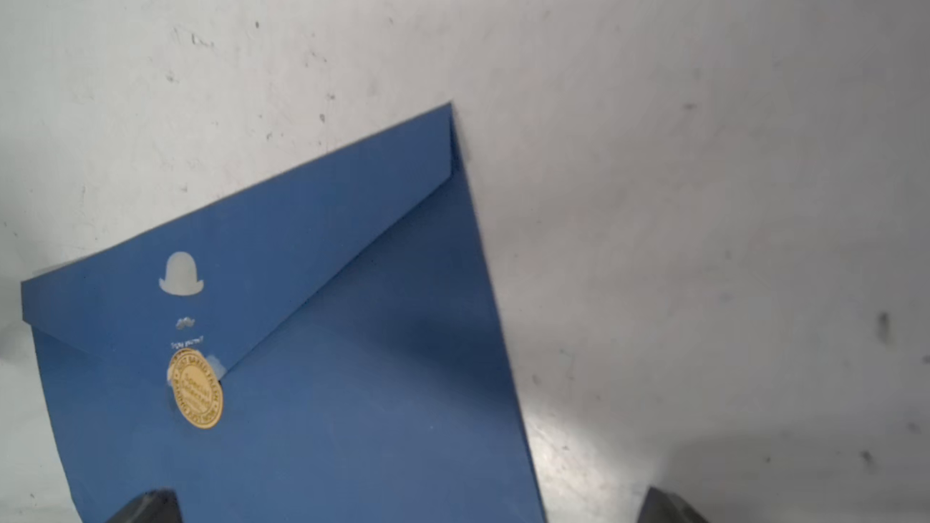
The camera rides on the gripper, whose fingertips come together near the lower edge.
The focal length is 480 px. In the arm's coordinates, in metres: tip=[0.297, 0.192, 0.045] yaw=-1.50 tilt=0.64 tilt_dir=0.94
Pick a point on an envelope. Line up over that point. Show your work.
Envelope: at (272, 357)
Where the gripper would land: (469, 461)
Offset right in the image ≈ -0.066 m
Offset up in the image ≈ 0.015 m
Image right, in the arm's axes = (cos(yaw), sin(yaw)) = (cos(-1.50), sin(-1.50)) = (0.071, -0.997)
Image up, in the arm's axes = (-sin(yaw), cos(yaw)) = (0.997, 0.071)
Move = offset right × image right + offset up × image up = -0.066 × (0.071, -0.997) + 0.015 × (0.997, 0.071) = (0.010, 0.067) m
Target = tip + move = (0.297, 0.192) + (0.010, 0.067) = (0.307, 0.259) m
Distance to move = √(0.010² + 0.067²) = 0.068 m
Already lined up (within 0.02 m)? 0.068 ≥ 0.02, so no
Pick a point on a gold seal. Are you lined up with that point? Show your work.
Gold seal: at (195, 383)
Where the gripper would land: (469, 461)
Offset right in the image ≈ -0.104 m
Offset up in the image ≈ -0.001 m
Image right, in the arm's axes = (cos(yaw), sin(yaw)) = (cos(-1.50), sin(-1.50)) = (0.071, -0.997)
Image up, in the arm's axes = (-sin(yaw), cos(yaw)) = (0.997, 0.071)
Move = offset right × image right + offset up × image up = -0.104 × (0.071, -0.997) + (-0.001) × (0.997, 0.071) = (-0.008, 0.104) m
Target = tip + move = (0.297, 0.192) + (-0.008, 0.104) = (0.289, 0.296) m
Distance to move = √((-0.008)² + 0.104²) = 0.104 m
Lined up (within 0.02 m)? 0.104 ≥ 0.02, so no
